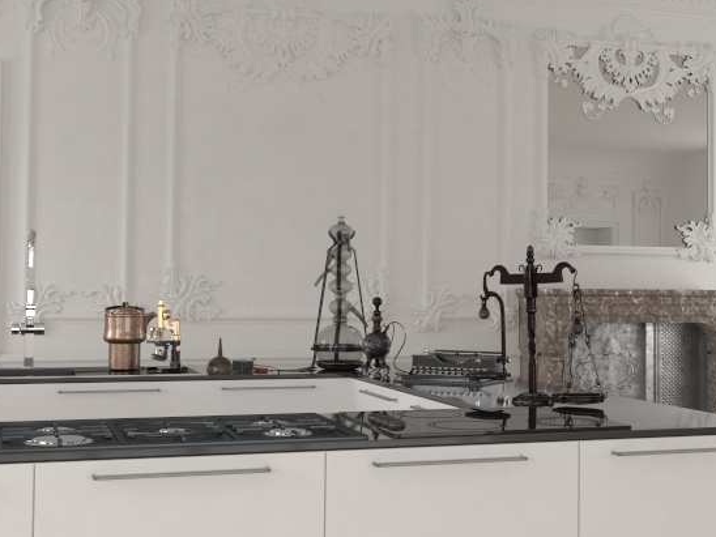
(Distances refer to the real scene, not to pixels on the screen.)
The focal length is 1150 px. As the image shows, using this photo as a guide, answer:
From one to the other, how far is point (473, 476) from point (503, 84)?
18.9 feet

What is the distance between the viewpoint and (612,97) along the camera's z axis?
27.4 feet

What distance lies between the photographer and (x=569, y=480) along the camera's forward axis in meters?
2.77

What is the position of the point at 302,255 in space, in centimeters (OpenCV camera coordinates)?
(-36, -9, 771)

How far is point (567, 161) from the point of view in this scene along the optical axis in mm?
8264

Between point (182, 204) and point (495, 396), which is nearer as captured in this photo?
point (495, 396)

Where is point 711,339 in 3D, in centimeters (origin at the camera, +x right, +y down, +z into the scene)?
(253, 51, 815)

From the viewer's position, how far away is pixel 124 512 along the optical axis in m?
2.48

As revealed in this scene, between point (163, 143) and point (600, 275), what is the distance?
3.24m

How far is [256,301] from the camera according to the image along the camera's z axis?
7617mm

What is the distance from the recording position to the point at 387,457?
2648mm

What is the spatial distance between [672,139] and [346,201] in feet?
8.47

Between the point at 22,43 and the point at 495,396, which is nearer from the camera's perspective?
the point at 495,396

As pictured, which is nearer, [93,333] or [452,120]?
[93,333]

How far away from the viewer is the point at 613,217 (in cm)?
836

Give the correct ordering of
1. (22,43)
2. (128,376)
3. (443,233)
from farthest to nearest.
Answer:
(443,233) → (22,43) → (128,376)

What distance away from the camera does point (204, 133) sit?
7.53m

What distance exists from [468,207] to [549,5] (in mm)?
1599

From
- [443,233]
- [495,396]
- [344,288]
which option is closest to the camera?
[495,396]

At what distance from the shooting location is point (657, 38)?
27.8 feet

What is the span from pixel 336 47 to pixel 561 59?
1679mm

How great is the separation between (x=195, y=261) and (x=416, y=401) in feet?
12.5

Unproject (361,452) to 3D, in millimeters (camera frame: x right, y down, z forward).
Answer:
(9, 417, 2631)
